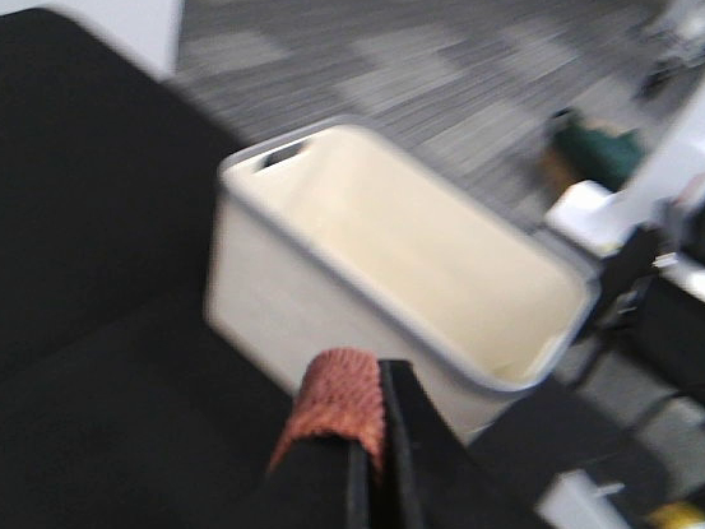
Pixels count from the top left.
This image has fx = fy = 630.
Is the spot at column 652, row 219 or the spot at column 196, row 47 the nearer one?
spot at column 652, row 219
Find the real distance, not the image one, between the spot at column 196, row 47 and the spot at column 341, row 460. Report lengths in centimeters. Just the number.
290
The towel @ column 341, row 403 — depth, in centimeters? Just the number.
10
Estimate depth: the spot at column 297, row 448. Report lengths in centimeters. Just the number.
9
